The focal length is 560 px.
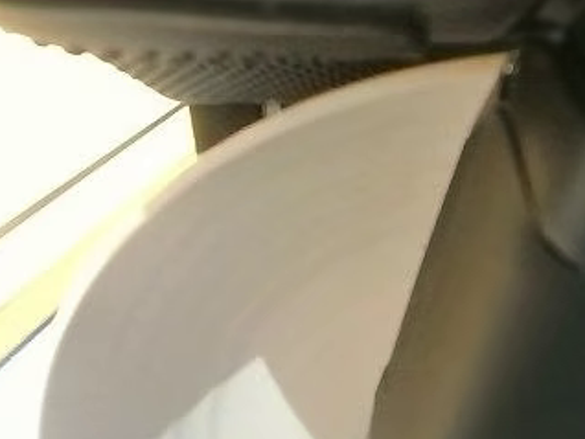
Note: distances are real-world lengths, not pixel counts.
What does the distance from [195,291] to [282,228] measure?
0.070 feet

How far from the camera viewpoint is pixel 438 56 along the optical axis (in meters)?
0.067

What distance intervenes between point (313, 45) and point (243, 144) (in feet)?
0.088

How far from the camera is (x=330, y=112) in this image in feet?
0.271

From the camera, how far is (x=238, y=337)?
127 millimetres

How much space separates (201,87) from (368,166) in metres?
0.029

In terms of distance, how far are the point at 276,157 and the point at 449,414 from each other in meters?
0.050

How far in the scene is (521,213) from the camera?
5.3 centimetres

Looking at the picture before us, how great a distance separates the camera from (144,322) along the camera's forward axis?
11.3 centimetres

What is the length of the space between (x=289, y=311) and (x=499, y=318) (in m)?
0.075

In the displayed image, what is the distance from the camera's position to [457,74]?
2.76 inches

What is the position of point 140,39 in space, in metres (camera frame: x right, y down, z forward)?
(-0.016, -0.020, 0.067)

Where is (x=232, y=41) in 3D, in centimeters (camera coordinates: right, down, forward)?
(-0.6, -1.9, 6.5)

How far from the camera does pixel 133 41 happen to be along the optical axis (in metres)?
0.067

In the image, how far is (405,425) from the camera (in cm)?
6.7

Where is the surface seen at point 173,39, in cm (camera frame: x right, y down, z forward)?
(-1.3, -1.9, 6.6)

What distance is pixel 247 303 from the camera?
0.122 m
